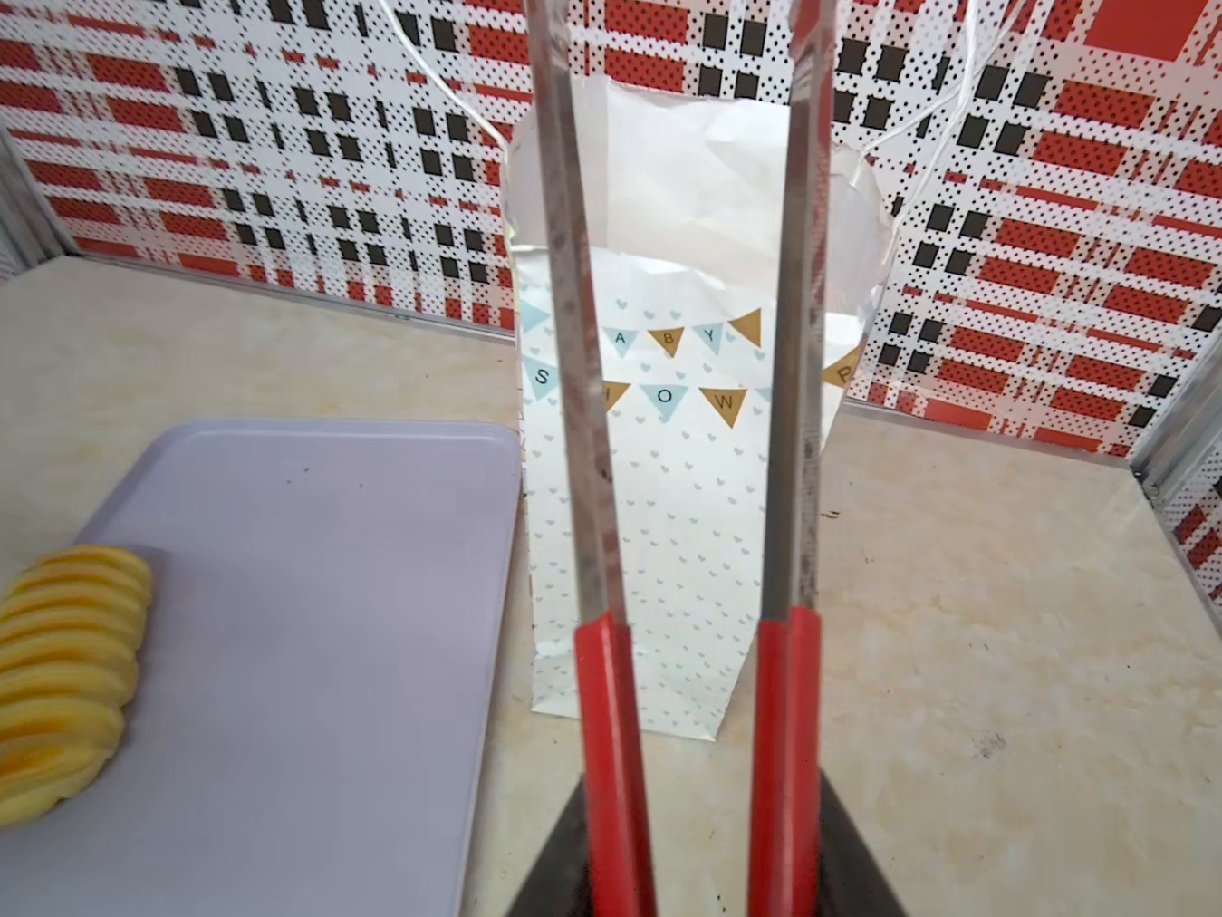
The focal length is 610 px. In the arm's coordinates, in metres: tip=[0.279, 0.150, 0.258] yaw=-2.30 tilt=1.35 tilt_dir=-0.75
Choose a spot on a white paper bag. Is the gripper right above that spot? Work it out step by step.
White paper bag: pixel (678, 159)
Going straight down, the gripper lands at: (692, 817)
Error right in the image ≈ -0.009 m
Error up in the image ≈ 0.326 m
Image right, in the arm's axes = (cos(yaw), sin(yaw)) = (cos(-2.30), sin(-2.30)) = (-0.666, -0.746)
Image up, in the arm's axes = (-sin(yaw), cos(yaw)) = (0.746, -0.666)
Move = error right × image right + error up × image up = -0.009 × (-0.666, -0.746) + 0.326 × (0.746, -0.666) = (0.249, -0.210) m
Target = tip + move = (0.279, 0.150) + (0.249, -0.210) = (0.528, -0.060) m
Distance to move = √(0.249² + (-0.210)²) = 0.326 m
Lined up (within 0.02 m)? 0.326 ≥ 0.02, so no
